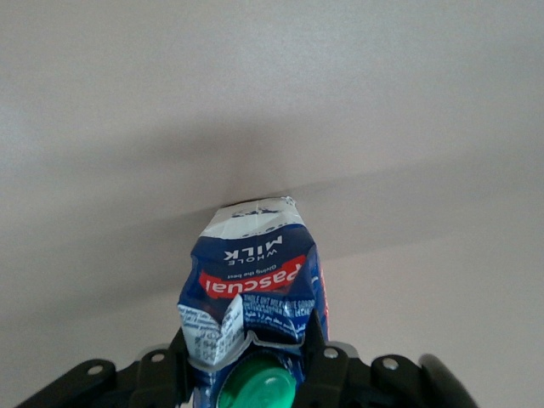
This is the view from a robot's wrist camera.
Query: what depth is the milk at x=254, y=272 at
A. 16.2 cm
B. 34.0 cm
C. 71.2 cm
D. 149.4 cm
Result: A.
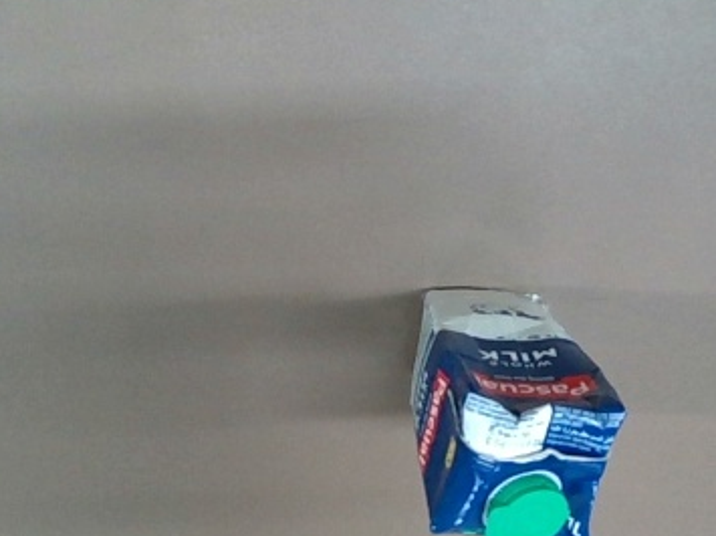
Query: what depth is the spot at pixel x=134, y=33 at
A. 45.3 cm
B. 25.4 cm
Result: A.
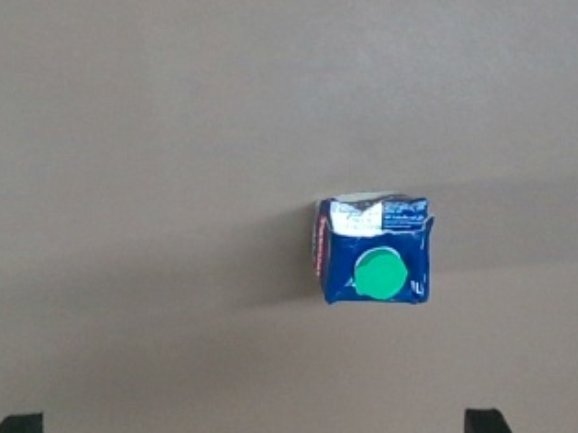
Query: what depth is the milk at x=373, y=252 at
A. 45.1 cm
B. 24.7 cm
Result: A.
